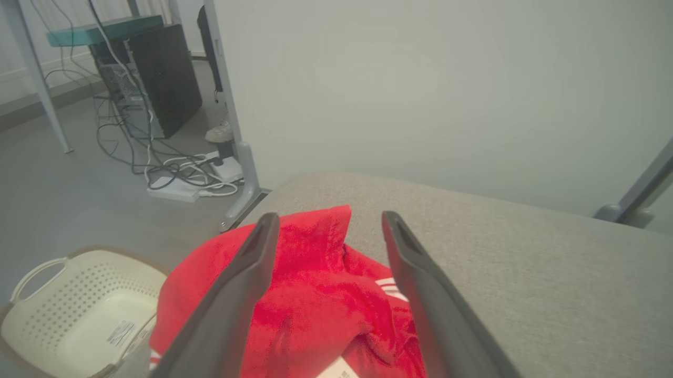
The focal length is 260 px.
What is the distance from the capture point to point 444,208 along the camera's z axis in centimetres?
35.5

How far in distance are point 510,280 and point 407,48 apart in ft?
1.548

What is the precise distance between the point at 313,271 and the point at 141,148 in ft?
4.659

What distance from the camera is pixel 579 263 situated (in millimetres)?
276

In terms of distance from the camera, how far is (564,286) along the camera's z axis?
25.0 cm

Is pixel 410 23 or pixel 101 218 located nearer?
pixel 410 23

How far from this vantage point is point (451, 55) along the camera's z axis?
502mm

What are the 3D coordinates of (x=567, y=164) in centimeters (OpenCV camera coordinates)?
(51.3, -8.3, 55.7)

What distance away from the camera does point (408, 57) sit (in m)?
0.527

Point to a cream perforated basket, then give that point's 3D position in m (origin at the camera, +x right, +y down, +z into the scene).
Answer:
[53, 294], at (-0.639, 0.211, 0.545)

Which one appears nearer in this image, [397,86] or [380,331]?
[380,331]

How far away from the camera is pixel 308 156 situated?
2.441 feet

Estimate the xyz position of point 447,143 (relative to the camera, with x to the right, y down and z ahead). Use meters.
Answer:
(0.262, -0.137, 0.610)

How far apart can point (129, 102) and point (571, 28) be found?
157.5cm

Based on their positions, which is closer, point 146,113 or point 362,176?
point 362,176

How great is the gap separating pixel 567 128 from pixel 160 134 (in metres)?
1.594

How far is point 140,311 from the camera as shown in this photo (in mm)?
614

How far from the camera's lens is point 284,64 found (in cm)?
60.5
